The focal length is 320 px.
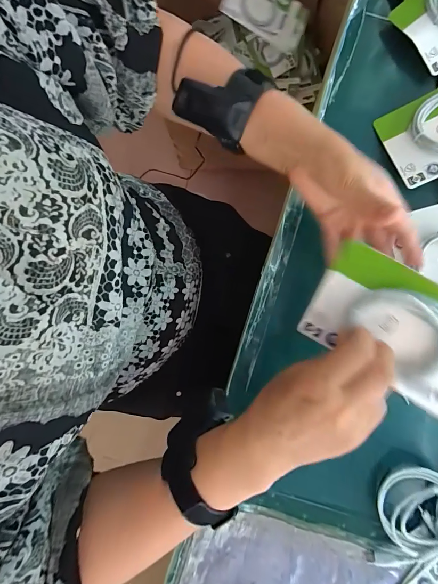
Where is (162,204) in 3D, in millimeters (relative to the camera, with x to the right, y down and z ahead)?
(-74, -129, 452)

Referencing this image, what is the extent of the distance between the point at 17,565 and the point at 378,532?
329 mm

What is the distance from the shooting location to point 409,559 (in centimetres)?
34.5

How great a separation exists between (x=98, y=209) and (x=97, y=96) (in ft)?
0.355

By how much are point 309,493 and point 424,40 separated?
535mm

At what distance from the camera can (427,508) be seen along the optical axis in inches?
14.04

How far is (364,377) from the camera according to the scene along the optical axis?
0.228 metres

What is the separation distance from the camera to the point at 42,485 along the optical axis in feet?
1.019

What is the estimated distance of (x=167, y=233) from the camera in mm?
418

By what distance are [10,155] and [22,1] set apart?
10.1cm

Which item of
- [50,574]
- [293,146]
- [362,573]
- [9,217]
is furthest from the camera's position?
[362,573]

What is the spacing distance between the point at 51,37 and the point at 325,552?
513 millimetres

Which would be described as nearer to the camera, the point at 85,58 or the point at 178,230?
the point at 85,58

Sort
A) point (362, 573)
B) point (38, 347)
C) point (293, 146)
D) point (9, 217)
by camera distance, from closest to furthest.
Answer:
point (9, 217), point (38, 347), point (293, 146), point (362, 573)

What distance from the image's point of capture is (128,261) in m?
0.313

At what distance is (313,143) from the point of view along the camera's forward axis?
0.247 meters

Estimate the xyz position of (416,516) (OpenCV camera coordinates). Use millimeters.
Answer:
(223, 243, 369)

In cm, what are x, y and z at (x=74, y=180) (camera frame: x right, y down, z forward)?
(-9.0, -7.5, 21.3)

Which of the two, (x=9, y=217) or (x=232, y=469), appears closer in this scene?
(x=9, y=217)

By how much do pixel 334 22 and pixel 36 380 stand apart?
3.405 ft

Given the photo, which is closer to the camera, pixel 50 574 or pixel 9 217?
pixel 9 217

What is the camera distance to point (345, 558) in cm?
36.1

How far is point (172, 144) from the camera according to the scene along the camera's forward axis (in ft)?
3.112
